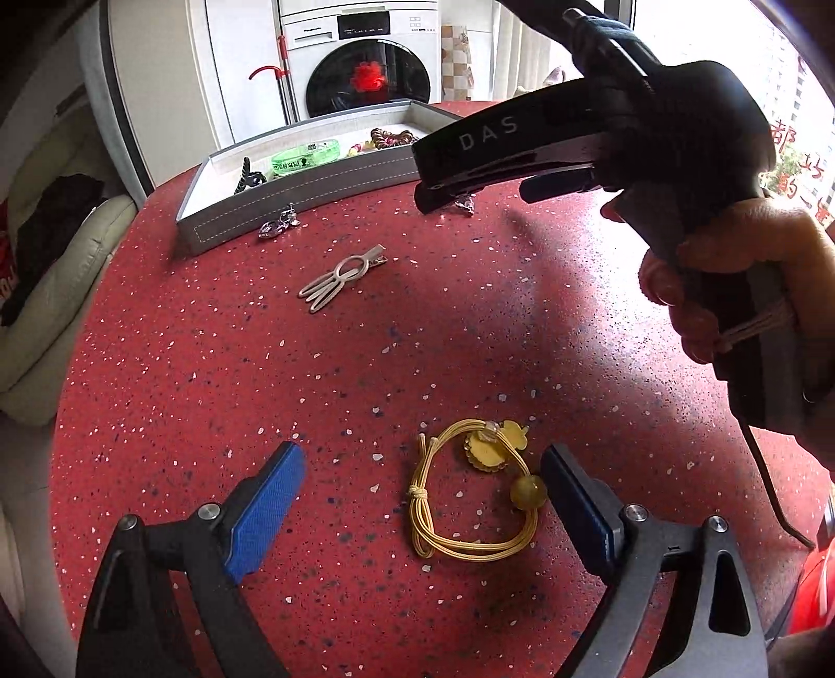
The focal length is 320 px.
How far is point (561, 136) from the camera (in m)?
0.071
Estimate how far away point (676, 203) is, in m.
0.064
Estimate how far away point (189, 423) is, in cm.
12.9
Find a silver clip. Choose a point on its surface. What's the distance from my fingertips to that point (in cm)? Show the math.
Where the fingertips would meet: pixel (420, 440), depth ≈ 13.1 cm
Silver clip: pixel (317, 292), depth ≈ 17.1 cm
Ahead = object depth - fingertip depth = 17.1 - 13.1 = 4.0 cm
Right of the fingertips ≈ -5.8 cm
Down from the fingertips ≈ -7.1 cm
Straight-line distance = √(ahead² + right² + down²) = √(4.0² + (-5.8)² + (-7.1)²) = 10.0 cm
